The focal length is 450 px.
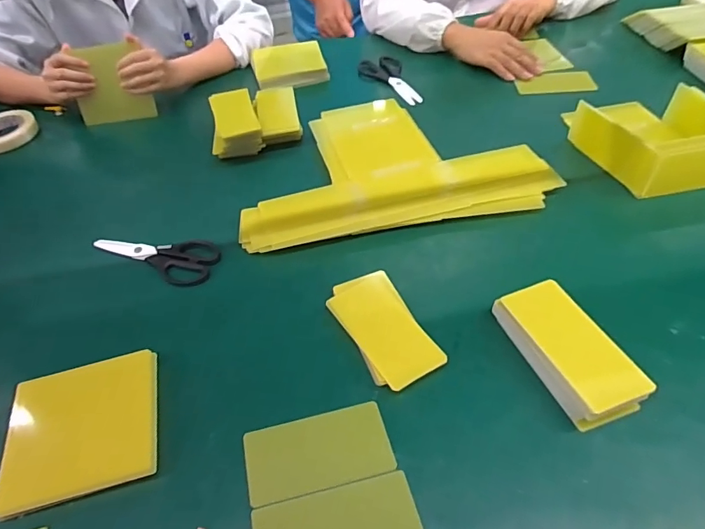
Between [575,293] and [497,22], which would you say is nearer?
[575,293]

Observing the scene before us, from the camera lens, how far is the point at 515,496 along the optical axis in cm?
39.8

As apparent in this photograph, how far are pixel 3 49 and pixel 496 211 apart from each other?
971 millimetres

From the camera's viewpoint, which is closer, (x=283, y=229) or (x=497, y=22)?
(x=283, y=229)

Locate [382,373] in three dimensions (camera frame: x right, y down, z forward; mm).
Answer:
(29, 113, 461)

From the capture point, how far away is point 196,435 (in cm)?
42.5

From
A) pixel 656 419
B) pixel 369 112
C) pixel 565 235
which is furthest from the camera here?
pixel 369 112

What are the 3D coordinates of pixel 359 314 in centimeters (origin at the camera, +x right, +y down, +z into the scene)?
(0.7, 5.7, 50.5)

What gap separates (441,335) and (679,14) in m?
0.828

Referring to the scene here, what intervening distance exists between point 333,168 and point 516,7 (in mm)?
581

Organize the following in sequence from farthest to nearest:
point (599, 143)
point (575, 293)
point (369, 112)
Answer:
point (369, 112) > point (599, 143) > point (575, 293)

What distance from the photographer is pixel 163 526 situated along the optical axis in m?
0.380

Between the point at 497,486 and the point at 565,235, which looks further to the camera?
the point at 565,235

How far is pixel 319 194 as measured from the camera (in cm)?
64.0

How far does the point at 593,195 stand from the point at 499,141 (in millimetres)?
167

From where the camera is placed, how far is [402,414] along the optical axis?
44.6 centimetres

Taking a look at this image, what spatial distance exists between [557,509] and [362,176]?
459mm

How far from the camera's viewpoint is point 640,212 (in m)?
0.624

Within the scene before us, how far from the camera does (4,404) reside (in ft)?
1.470

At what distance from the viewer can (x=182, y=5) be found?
0.956 m

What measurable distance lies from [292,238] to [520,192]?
32.1 cm

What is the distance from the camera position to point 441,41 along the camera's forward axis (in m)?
0.921

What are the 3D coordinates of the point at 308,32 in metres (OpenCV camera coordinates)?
(-0.127, -0.647, 1.250)
